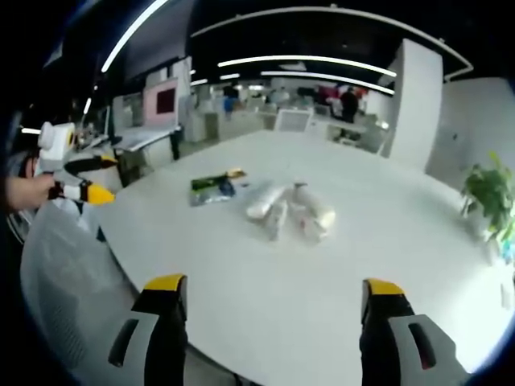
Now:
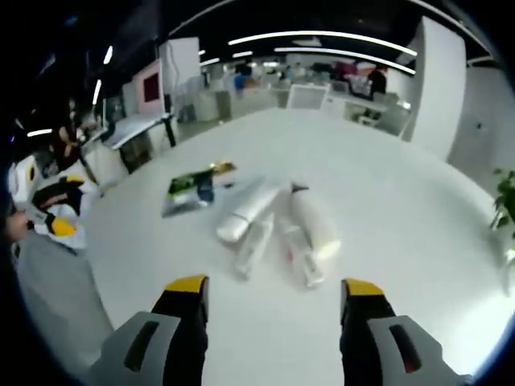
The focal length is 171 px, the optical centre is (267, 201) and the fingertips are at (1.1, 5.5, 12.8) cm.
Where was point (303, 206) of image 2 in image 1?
[307, 194]
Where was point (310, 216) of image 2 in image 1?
[313, 200]
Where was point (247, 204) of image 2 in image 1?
[267, 194]
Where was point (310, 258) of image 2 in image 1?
[317, 222]
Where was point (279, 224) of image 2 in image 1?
[291, 206]
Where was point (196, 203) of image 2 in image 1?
[220, 196]
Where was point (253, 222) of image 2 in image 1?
[273, 204]
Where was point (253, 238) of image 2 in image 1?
[276, 213]
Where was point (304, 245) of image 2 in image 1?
[312, 217]
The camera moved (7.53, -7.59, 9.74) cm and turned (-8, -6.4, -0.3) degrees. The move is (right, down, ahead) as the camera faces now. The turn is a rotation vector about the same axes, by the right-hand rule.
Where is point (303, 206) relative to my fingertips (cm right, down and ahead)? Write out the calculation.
Match in image 1: (307, 194)
Lens distortion: small
Corrected for the turn = (307, 194) rotated by (8, 6.4, 0.3) degrees = (329, 169)
Shift in y = 169 - 206 = -37 px
Pixels from centre = 169 - 201 = -32 px
Depth = (focal length · move down - pixels from centre · move ahead) / shift = (171 · (-7.59) - (-32) · 9.74) / (-37) = (-1297.89 - (-311.68)) / (-37) = -986.21 / (-37) = 26.7 cm
Right of the camera = (x - centre x) · depth / focal length = (303 - 267) · 26.7 / 171 = 5.6 cm
Down from the camera = (y - centre y) · depth / focal length = (206 - 201) · 26.7 / 171 = 0.8 cm
Offset = (right, down, depth) - fingertips = (5.6, 0.8, 26.7) - (1.1, 5.5, 12.8) = (4.5, -4.7, 13.9) cm
Between the fingers? no
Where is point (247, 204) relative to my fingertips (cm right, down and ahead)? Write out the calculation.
Match in image 1: (267, 194)
Lens distortion: small
Corrected for the turn = (267, 194) rotated by (8, 6.4, 0.3) degrees = (286, 170)
Shift in x = 286 - 247 = 39 px
Pixels from centre = 286 - 267 = 19 px
Depth = (focal length · move right - pixels from centre · move ahead) / shift = (171 · 7.53 - 19 · 9.74) / 39 = (1287.63 - 185.06) / 39 = 1102.57 / 39 = 28.3 cm
Right of the camera = (x - centre x) · depth / focal length = (247 - 267) · 28.3 / 171 = -3.3 cm
Down from the camera = (y - centre y) · depth / focal length = (204 - 201) · 28.3 / 171 = 0.5 cm
Offset = (right, down, depth) - fingertips = (-3.3, 0.5, 28.3) - (1.1, 5.5, 12.8) = (-4.4, -5.0, 15.5) cm
Between the fingers? no
